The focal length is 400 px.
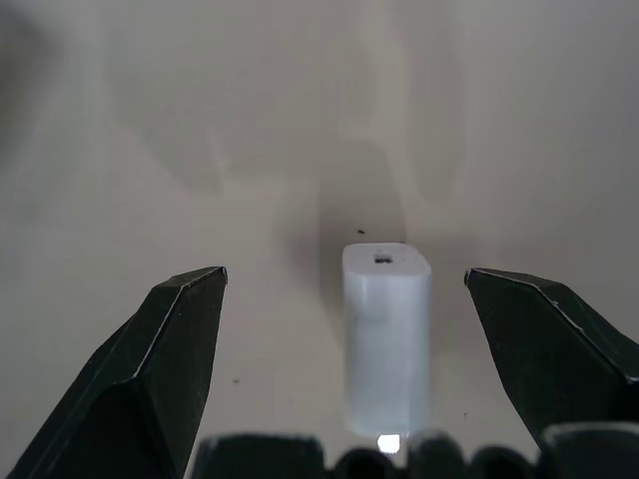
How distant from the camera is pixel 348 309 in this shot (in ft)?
0.364

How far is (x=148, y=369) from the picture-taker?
6.1 centimetres

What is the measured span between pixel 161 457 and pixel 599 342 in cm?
7.5

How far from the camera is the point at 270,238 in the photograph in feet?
0.454

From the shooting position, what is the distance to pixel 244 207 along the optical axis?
13.7cm

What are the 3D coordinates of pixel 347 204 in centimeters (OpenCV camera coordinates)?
(1.2, -1.2, 13.5)

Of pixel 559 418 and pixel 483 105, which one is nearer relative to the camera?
pixel 559 418

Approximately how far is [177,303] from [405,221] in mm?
87

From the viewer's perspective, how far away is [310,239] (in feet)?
0.454

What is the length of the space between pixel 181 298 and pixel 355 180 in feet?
0.254

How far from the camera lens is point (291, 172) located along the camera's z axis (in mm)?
134

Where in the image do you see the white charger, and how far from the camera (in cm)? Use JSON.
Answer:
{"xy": [387, 338], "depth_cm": 10.7}

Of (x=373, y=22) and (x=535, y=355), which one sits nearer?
(x=535, y=355)

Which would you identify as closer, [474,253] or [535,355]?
[535,355]

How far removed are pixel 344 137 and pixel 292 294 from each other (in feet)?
0.189

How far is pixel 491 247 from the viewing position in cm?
13.5

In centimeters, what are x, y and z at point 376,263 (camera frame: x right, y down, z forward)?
(1.8, 0.8, 11.6)

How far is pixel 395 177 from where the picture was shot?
0.435 feet
